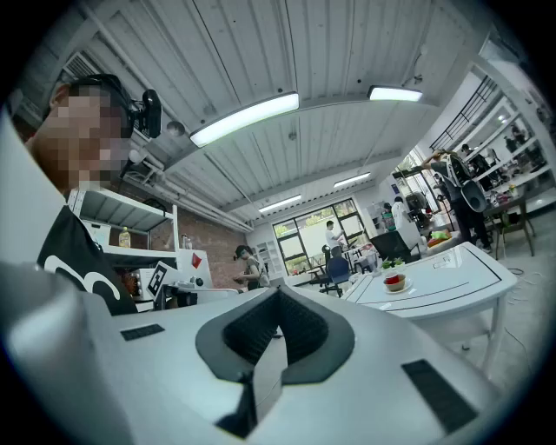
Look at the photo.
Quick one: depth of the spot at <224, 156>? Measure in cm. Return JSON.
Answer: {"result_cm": 192.2}
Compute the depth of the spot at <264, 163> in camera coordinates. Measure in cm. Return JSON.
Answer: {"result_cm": 240.4}
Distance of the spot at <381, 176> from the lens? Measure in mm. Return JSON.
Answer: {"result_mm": 4019}
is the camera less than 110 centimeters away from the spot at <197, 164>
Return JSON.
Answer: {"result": false}
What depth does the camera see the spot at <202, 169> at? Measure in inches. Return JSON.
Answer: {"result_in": 78.9}
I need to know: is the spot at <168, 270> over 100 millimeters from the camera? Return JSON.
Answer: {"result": true}
